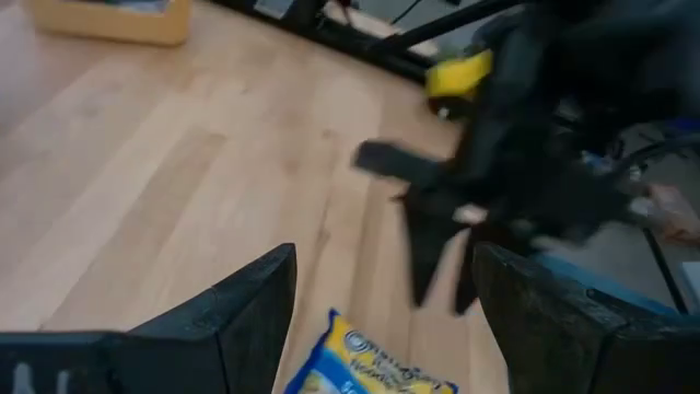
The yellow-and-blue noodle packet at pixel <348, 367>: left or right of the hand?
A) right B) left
B
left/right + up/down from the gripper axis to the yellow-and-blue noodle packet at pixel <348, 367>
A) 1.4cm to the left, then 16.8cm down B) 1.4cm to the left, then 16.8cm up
A
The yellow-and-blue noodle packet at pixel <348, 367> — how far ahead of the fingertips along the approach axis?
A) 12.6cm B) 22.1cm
A
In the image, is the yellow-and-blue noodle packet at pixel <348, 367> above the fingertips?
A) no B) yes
A
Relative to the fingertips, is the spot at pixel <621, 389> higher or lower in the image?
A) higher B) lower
B
